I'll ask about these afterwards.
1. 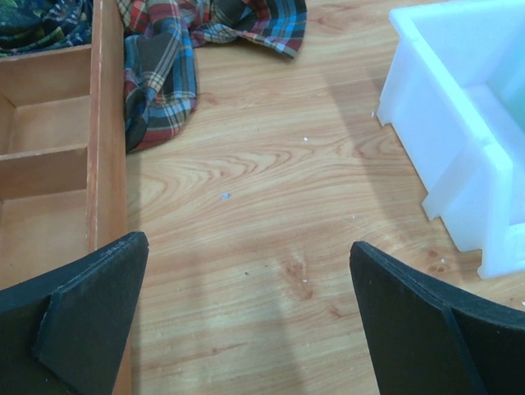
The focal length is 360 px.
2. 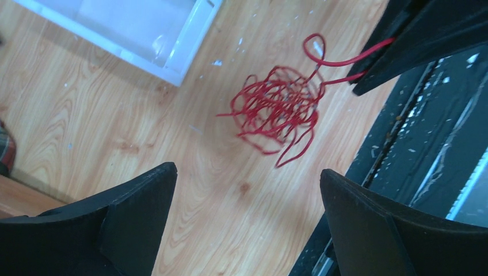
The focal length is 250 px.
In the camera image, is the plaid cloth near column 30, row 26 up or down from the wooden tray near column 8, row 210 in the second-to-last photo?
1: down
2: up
2
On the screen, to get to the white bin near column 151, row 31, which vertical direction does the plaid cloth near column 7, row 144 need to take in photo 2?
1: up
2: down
1
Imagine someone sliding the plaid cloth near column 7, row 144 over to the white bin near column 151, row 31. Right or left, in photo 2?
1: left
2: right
2
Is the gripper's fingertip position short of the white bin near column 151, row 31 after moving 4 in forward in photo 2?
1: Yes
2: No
1
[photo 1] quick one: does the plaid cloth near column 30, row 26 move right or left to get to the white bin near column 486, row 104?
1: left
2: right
2
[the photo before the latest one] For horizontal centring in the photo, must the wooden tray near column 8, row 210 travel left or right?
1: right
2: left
1
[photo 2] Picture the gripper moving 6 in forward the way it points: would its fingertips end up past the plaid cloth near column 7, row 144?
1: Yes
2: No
1
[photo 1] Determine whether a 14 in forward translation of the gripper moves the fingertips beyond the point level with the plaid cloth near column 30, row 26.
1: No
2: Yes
2
